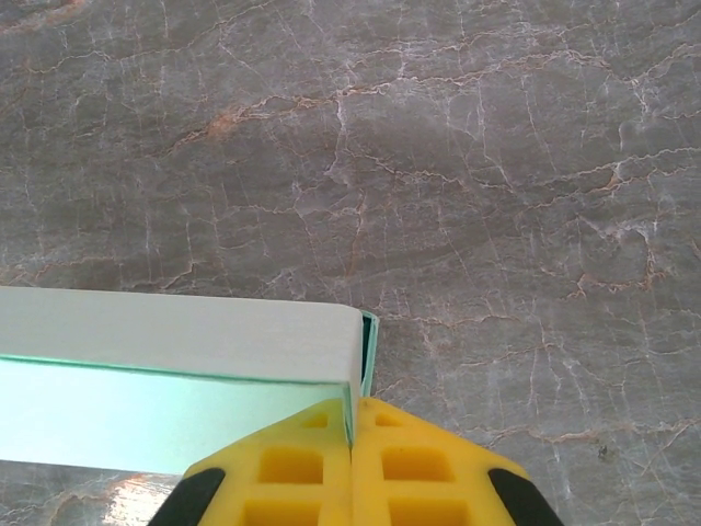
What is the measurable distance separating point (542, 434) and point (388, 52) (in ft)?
0.66

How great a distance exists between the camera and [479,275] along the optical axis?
203 mm

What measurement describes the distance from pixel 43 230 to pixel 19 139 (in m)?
0.05

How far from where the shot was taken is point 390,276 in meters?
0.20

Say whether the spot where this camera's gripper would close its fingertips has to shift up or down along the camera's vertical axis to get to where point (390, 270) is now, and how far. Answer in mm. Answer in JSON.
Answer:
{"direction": "up", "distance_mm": 30}

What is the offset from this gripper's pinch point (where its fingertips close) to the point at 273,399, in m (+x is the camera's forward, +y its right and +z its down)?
(0.008, -0.020, -0.002)

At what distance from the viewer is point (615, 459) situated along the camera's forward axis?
18.9 cm

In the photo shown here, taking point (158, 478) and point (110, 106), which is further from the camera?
point (110, 106)

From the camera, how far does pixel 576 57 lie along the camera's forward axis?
0.697 ft

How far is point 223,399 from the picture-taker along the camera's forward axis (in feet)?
0.34

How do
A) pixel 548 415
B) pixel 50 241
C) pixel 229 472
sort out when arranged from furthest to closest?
pixel 50 241
pixel 548 415
pixel 229 472

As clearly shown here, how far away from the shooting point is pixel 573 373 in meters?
0.19

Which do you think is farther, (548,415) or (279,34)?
(279,34)

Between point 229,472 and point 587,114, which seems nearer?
point 229,472

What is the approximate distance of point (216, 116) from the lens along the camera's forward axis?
0.725ft

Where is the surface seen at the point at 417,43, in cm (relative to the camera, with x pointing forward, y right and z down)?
(21.9, 3.2, -11.1)

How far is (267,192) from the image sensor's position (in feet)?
0.70

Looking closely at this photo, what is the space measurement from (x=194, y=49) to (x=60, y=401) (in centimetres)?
19.0

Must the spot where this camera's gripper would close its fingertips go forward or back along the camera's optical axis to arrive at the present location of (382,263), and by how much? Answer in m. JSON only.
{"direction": "forward", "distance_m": 0.113}

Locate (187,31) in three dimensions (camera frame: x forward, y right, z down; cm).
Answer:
(22.8, -9.0, -12.3)

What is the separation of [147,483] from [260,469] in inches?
6.86

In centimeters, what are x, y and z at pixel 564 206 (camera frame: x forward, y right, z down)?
(20.4, 10.0, -2.5)

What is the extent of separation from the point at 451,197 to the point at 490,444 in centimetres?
11.6

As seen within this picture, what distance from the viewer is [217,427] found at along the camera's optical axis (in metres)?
0.11

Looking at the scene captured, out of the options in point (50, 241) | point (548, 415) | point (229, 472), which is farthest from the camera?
point (50, 241)

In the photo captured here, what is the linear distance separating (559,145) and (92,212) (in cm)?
23.7

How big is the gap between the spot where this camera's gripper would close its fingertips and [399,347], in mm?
110
